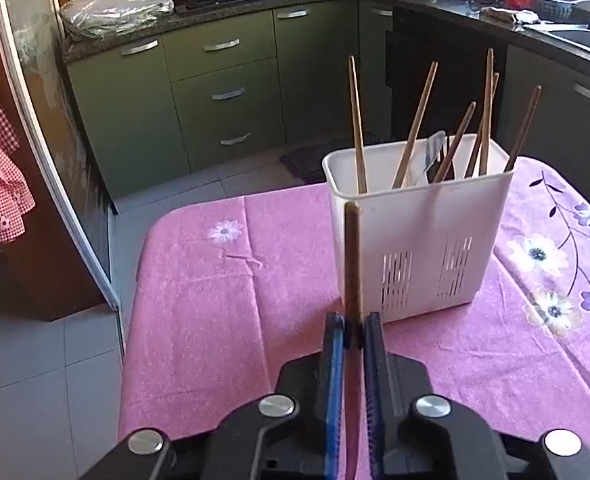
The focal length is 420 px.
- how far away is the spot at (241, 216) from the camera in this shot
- 21.2 inches
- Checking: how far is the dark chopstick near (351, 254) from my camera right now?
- 5.3 inches
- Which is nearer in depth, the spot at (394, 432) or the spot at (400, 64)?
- the spot at (394, 432)
